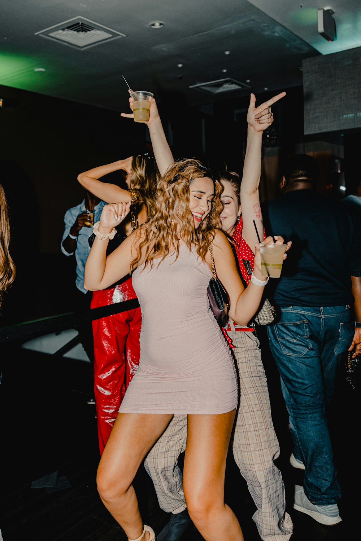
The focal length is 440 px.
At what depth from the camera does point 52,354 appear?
501 centimetres

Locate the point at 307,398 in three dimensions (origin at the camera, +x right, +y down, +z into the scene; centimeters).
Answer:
(66, 67, 229)

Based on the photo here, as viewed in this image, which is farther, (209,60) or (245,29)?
(209,60)

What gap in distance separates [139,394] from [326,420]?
114 cm

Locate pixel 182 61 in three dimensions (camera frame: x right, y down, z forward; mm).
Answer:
(21, -2222, 4688)

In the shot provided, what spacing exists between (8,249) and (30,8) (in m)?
2.63

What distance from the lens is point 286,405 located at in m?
2.42

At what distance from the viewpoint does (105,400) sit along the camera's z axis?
2.63 metres

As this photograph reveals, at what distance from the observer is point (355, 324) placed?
2.57 meters

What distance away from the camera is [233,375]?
1.75 meters

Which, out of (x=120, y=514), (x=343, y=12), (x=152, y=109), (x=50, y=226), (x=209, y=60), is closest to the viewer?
(x=120, y=514)

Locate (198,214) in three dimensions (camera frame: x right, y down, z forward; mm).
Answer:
(76, -239, 1875)

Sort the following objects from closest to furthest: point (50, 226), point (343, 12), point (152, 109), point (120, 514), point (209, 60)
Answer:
1. point (120, 514)
2. point (152, 109)
3. point (343, 12)
4. point (209, 60)
5. point (50, 226)

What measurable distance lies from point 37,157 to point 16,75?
928mm

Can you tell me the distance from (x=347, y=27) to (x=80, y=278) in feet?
10.9

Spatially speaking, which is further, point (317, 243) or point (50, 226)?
point (50, 226)

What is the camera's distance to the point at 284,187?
2.62 meters

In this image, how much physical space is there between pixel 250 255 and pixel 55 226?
4.05 m

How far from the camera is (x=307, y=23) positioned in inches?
153

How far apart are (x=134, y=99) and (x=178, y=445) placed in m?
1.68

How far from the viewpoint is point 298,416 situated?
2330 millimetres

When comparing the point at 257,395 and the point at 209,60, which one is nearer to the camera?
the point at 257,395

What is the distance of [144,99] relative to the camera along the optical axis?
2.18 metres
